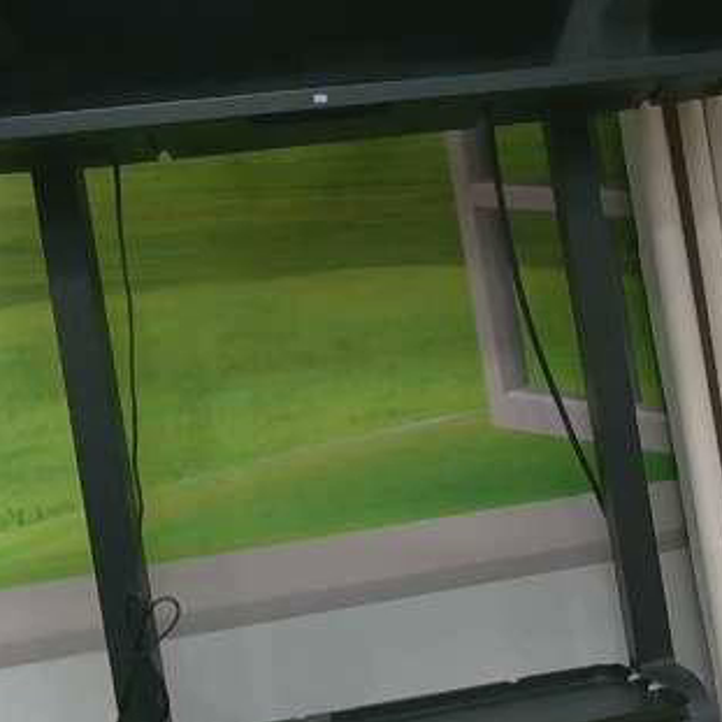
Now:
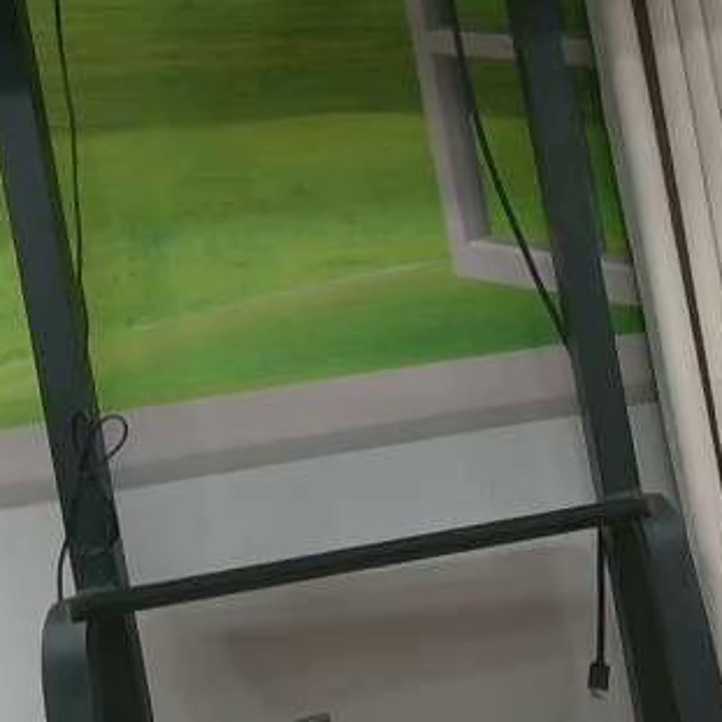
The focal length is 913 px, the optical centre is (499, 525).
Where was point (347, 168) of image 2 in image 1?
[388, 320]
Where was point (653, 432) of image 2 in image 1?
[683, 580]
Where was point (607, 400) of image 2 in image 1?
[643, 568]
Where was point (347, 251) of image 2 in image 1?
[387, 402]
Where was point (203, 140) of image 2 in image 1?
[249, 294]
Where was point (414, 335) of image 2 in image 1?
[452, 484]
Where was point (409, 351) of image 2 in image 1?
[447, 500]
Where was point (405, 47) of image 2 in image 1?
[446, 200]
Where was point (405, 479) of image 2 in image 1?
[441, 625]
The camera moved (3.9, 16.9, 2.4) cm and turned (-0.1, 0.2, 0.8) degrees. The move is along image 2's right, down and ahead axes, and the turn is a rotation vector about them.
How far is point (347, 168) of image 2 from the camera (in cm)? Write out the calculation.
Same point in image 1: (388, 320)
Lens distortion: small
With the camera's turn undone = (388, 320) rotated by (0.1, -0.2, -0.8) degrees = (382, 320)
Parallax in y = 320 - 168 = 152 px
Pixels from centre = 320 - 525 = -205 px
Depth = (focal length * move down - pixels from centre * move ahead) / parallax = (913 * 16.9 - (-205) * 2.4) / 152 = (15429.7 - (-492)) / 152 = 15921.7 / 152 = 104.7 cm
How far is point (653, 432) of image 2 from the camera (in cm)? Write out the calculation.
Same point in image 1: (683, 580)
Lens distortion: small
With the camera's turn undone = (683, 580) rotated by (0.1, -0.2, -0.8) degrees = (680, 576)
Parallax in y = 576 - 432 = 144 px
Pixels from centre = 576 - 525 = 51 px
Depth = (focal length * move down - pixels from centre * move ahead) / parallax = (913 * 16.9 - 51 * 2.4) / 144 = (15429.7 - 122.4) / 144 = 15307.3 / 144 = 106.3 cm
